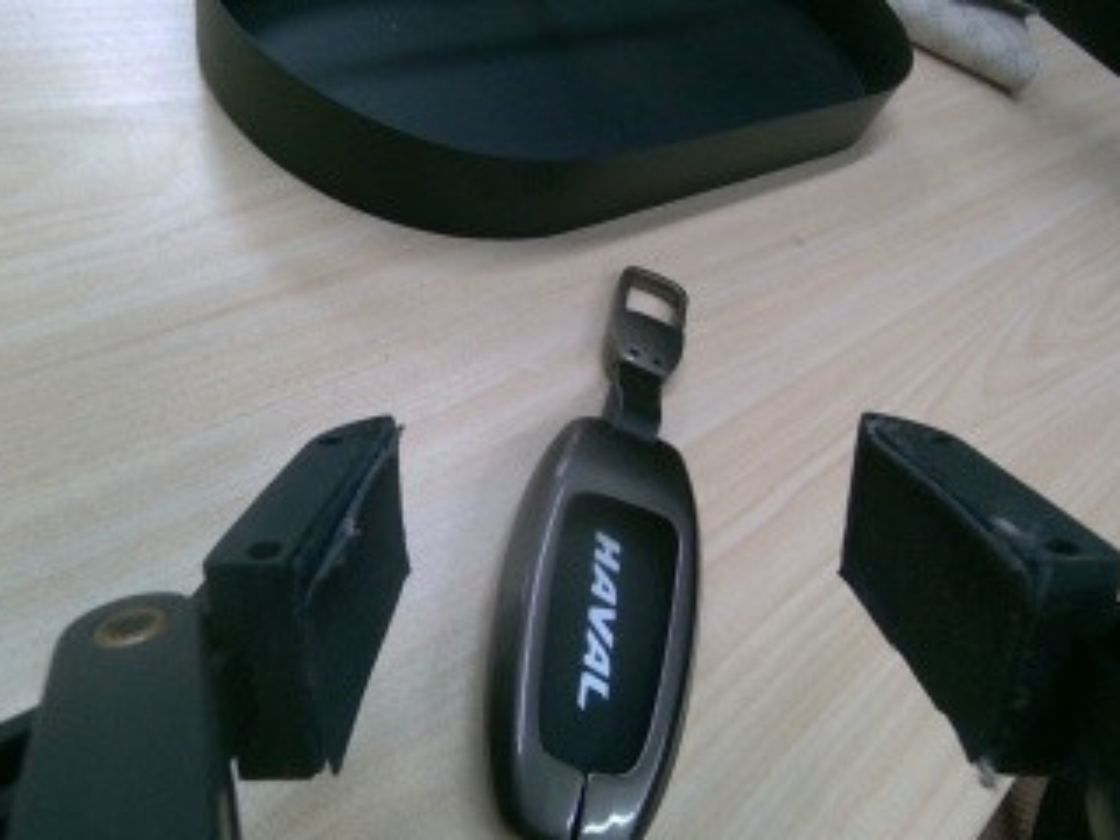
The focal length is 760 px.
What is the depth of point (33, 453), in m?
0.146
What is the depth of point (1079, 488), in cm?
24.1
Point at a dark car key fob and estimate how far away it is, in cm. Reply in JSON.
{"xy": [596, 603], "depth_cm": 14.8}
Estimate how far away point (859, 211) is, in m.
0.291
